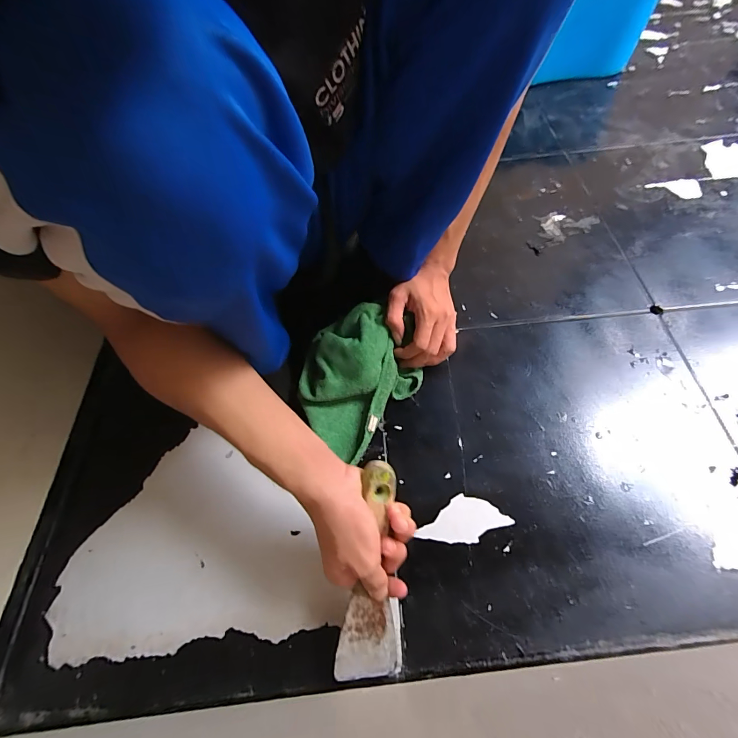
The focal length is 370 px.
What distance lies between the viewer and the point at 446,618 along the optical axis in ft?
1.242

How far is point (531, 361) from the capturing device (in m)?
0.524

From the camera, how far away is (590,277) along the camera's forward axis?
596 millimetres

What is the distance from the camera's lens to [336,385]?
489 mm

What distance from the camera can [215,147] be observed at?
5.79 inches

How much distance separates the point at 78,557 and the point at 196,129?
50.5 cm

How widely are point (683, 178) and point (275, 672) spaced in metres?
1.024

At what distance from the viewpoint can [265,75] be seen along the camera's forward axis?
0.495ft

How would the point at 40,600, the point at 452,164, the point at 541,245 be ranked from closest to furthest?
the point at 452,164 → the point at 40,600 → the point at 541,245

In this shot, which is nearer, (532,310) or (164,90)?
(164,90)

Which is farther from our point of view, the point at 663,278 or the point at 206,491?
the point at 663,278

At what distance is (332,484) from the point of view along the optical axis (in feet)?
1.045

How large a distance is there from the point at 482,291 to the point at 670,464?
1.081 ft

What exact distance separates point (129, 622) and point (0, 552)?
163 mm

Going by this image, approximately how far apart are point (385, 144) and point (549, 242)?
0.416m

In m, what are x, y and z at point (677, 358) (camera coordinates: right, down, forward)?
(0.425, -0.014, 0.512)

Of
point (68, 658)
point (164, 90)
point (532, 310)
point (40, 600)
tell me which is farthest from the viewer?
point (532, 310)

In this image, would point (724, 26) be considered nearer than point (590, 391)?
No

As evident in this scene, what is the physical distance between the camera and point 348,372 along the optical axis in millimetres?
484

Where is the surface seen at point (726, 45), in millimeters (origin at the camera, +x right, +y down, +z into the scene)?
(983, -889, 1022)

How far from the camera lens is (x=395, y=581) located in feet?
1.137

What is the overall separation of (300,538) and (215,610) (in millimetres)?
110

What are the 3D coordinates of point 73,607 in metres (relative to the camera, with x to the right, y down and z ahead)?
(-0.324, 0.261, 0.407)
